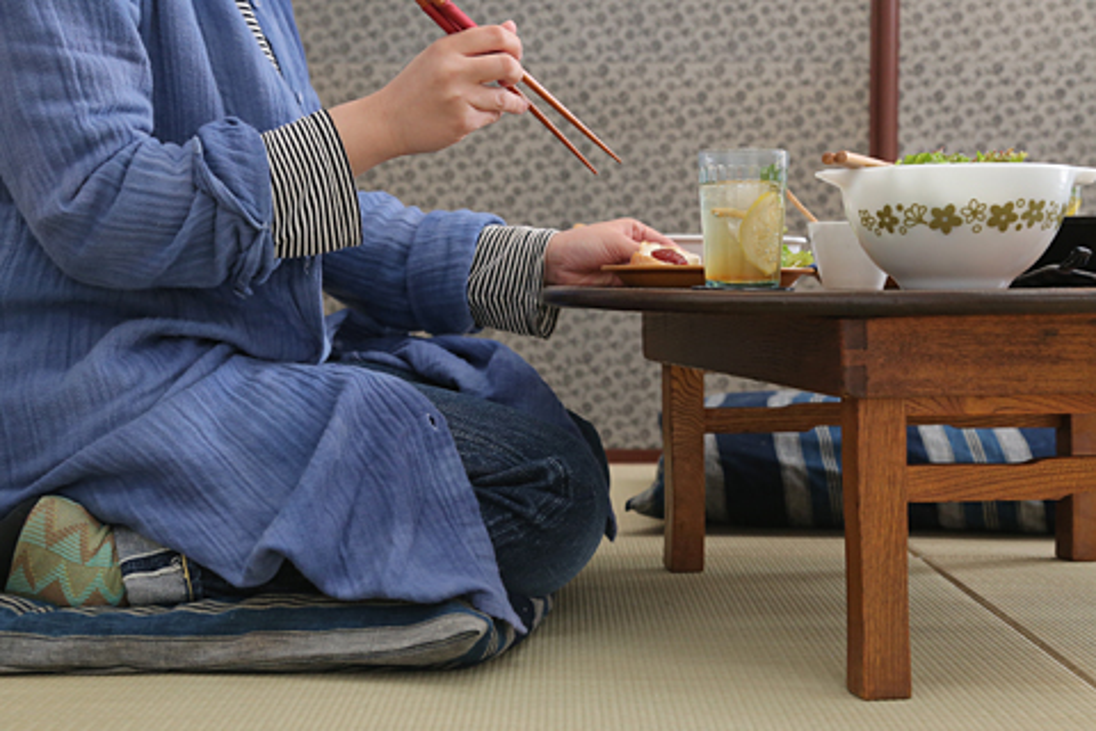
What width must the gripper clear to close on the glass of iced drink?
7 centimeters.
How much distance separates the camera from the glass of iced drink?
152 centimeters.
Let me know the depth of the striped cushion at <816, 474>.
229 centimeters.
